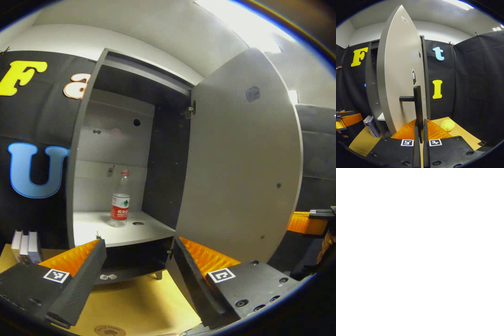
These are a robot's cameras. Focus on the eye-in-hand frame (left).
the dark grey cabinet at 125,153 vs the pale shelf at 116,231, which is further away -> I'd go with the dark grey cabinet.
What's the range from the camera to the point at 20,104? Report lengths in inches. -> Its depth is about 15.4 in.
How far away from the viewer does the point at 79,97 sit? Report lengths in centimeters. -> The point at 79,97 sits about 64.4 cm away.
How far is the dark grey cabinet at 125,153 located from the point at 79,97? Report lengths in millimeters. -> It comes to 479 mm.
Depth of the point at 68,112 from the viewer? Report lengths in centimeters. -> 60.3 cm from the camera.
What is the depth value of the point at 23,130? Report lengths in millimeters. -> It's about 433 mm away.
